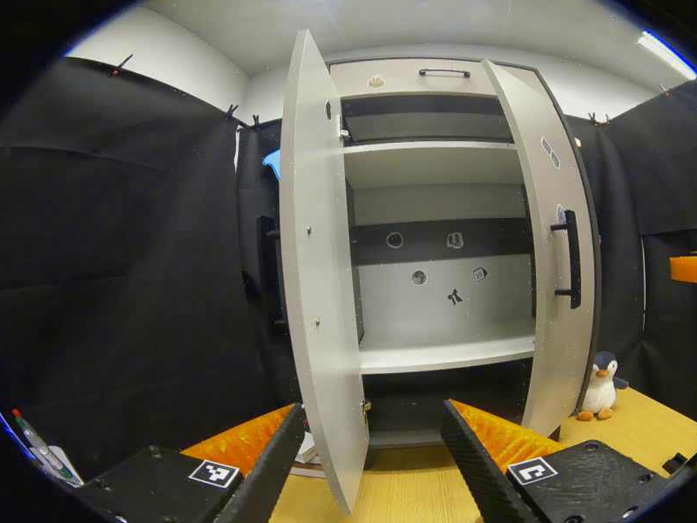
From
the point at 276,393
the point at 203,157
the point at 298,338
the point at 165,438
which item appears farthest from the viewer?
the point at 276,393

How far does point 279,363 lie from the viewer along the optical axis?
104.7cm

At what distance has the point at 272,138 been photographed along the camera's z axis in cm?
109.1

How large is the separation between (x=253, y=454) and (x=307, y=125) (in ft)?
1.01

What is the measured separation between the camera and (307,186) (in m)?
0.26

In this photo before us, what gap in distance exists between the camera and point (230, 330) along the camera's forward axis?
36.44 inches

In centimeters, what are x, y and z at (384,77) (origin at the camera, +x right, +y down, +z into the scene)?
(6.4, -44.5, 46.2)

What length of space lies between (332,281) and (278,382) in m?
0.95

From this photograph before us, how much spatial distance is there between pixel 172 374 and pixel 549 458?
0.93 metres

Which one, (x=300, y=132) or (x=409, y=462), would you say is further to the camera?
(x=409, y=462)

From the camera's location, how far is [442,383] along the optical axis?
0.66 m

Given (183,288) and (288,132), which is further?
(183,288)

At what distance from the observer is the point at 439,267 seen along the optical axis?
693mm

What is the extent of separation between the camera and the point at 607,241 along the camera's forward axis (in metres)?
0.70

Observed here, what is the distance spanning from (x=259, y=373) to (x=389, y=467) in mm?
701

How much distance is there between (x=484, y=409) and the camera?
19.31 inches

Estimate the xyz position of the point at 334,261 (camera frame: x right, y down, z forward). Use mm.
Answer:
(-17, -1, 342)

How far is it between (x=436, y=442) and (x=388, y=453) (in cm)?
18.4

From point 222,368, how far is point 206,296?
0.29m

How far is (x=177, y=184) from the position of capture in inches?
30.73

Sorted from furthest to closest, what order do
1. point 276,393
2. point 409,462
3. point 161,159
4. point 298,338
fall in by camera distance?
point 276,393 > point 161,159 > point 409,462 > point 298,338

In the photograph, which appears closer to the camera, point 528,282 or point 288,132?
point 288,132

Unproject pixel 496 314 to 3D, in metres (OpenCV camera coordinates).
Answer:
(0.403, 0.159, 0.671)
